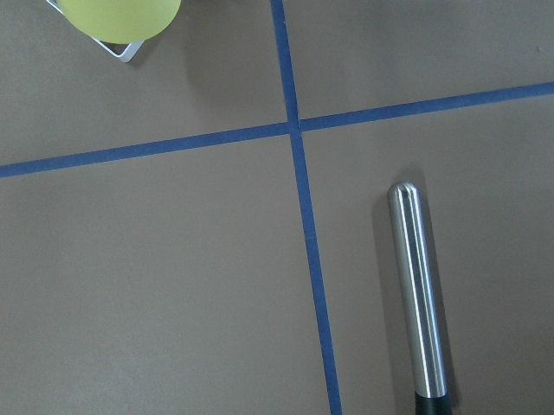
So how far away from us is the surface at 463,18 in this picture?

Around 32.6 cm.

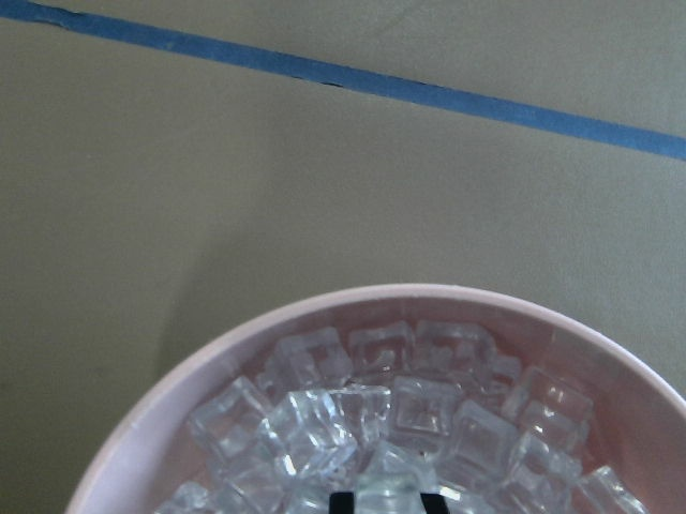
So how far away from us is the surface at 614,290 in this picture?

Around 23.2 cm.

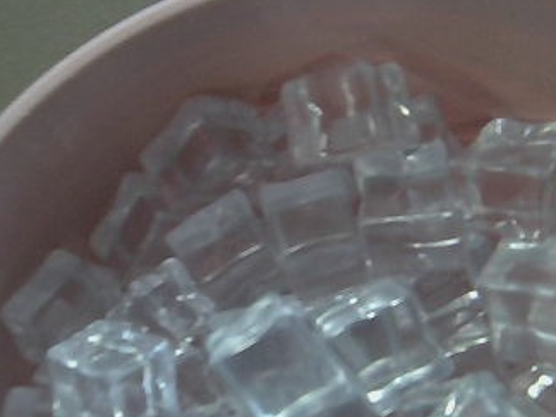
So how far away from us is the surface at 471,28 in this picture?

Around 17.2 cm.

